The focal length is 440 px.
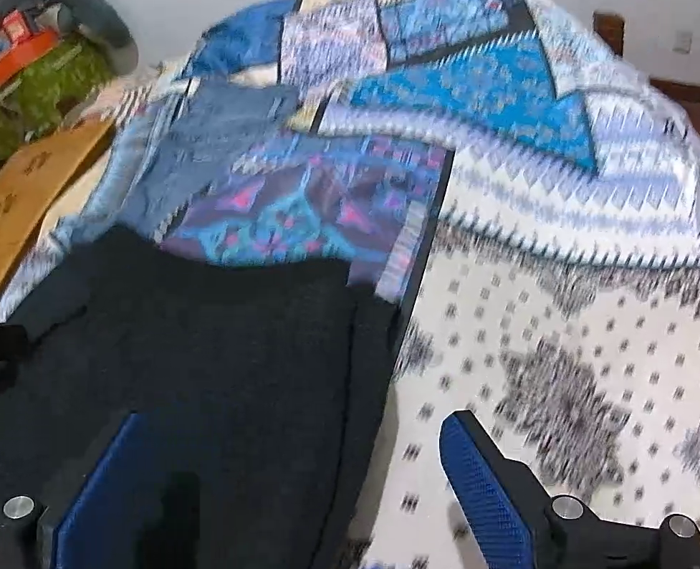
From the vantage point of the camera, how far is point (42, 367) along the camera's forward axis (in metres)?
0.18

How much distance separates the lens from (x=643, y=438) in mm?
212

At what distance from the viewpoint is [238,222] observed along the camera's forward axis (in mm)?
323

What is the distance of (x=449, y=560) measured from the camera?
141 mm

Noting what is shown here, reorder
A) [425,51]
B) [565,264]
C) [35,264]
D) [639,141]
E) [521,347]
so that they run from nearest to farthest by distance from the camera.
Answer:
[521,347]
[565,264]
[639,141]
[35,264]
[425,51]

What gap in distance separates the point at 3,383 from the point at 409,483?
207 mm

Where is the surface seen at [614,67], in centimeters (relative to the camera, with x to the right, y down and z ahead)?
(31.4, -25.0, 40.3)

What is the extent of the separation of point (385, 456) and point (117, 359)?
0.414 feet

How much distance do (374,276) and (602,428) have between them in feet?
0.55

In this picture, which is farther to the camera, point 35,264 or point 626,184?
point 35,264

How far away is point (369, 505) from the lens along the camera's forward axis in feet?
0.52

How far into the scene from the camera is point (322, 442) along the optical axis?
5.75 inches

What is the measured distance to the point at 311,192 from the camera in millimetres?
333

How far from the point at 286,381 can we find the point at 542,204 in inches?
10.94

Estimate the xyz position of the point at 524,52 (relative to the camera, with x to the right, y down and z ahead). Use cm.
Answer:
(23.0, -29.1, 47.8)

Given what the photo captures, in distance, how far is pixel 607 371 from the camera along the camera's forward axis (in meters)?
0.25

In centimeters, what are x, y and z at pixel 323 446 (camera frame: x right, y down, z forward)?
(-0.8, 5.5, 14.5)

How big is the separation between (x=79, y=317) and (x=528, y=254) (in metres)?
0.30

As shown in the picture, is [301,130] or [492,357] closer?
[492,357]

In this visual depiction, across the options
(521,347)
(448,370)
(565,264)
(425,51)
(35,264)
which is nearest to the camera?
(448,370)

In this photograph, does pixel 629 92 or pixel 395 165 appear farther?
pixel 629 92

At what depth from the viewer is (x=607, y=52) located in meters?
0.42

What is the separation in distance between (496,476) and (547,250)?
0.27m
